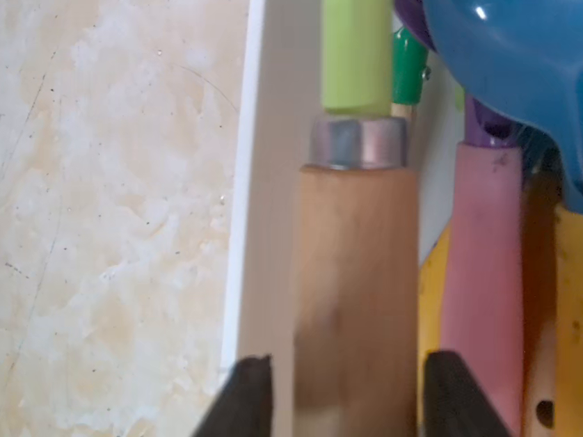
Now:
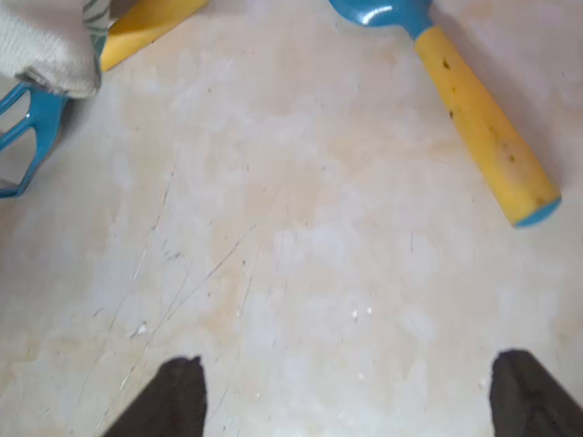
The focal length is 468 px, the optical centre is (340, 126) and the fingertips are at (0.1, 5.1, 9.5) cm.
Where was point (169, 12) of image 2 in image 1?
out of view
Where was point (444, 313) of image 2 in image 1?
[218, 32]
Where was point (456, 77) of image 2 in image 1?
out of view
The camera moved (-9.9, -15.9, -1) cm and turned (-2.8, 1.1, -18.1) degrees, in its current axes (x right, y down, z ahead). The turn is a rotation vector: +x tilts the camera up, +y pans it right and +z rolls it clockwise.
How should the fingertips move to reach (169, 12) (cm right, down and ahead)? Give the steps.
In image 1: out of view, so can't triangulate
Estimated depth ≈ 29.8 cm
Right of the camera ≈ -10.9 cm
Down from the camera ≈ -6.8 cm
Offset = (right, down, depth) - fingertips = (-10.9, -6.8, 29.8) - (0.1, 5.1, 9.5) = (-11.0, -11.9, 20.3) cm
Is that point where the fingertips would close? no
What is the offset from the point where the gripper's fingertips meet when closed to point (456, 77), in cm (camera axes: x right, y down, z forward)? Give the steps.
In image 1: out of view, so can't triangulate
Estimated depth ≈ 23.4 cm
Right of the camera ≈ 5.7 cm
Down from the camera ≈ -2.3 cm
Offset = (right, down, depth) - fingertips = (5.7, -2.3, 23.4) - (0.1, 5.1, 9.5) = (5.6, -7.4, 13.9) cm
Is that point where the fingertips would close? no
